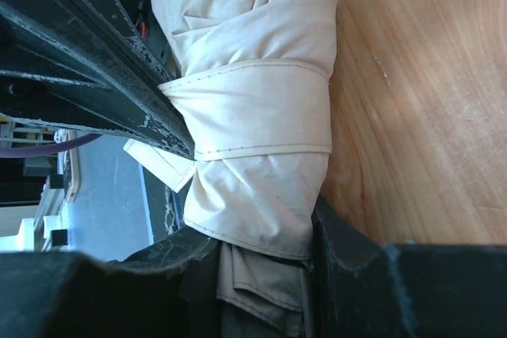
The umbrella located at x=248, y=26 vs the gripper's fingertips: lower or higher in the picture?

higher

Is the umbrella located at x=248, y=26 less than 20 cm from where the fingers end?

yes

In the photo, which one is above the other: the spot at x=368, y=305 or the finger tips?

the finger tips

